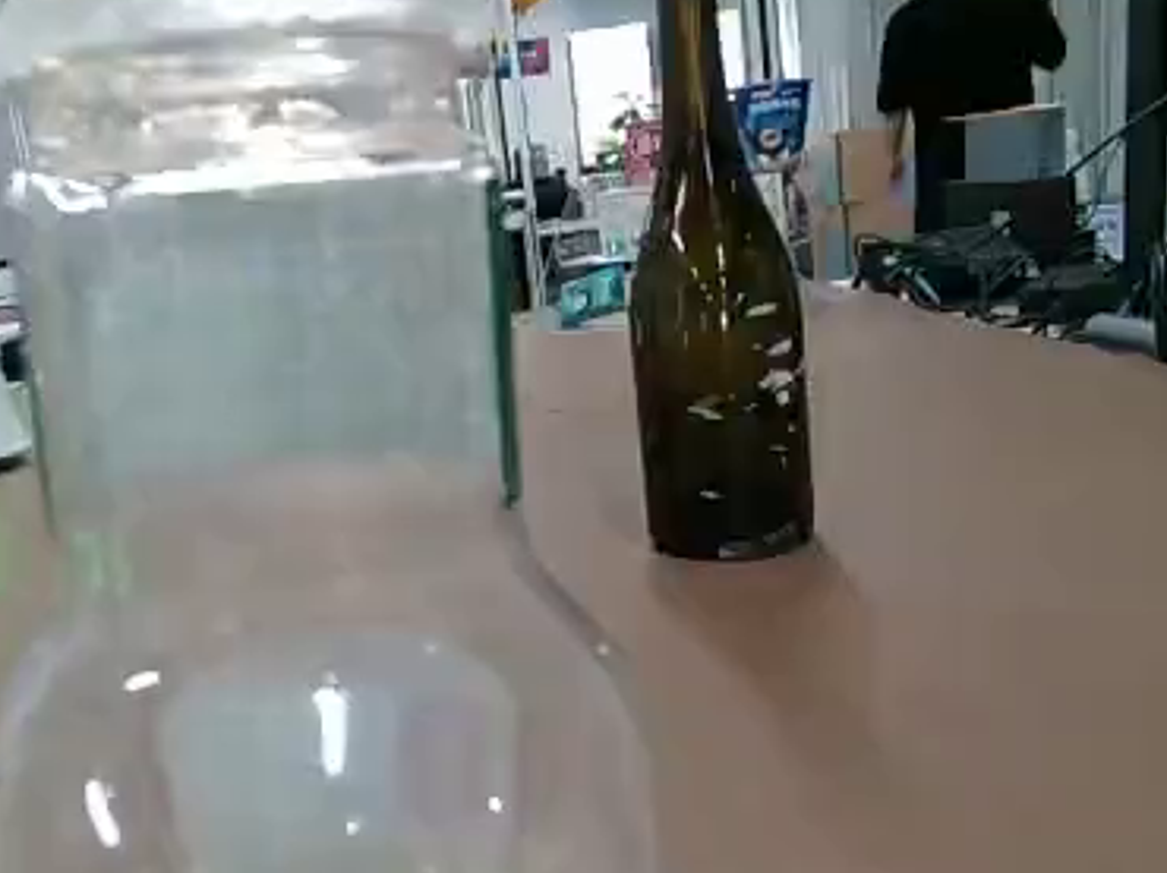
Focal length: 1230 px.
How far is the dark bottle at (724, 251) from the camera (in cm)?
59.8
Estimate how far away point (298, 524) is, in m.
0.11
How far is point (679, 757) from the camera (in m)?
0.42
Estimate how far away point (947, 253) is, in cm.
138.4
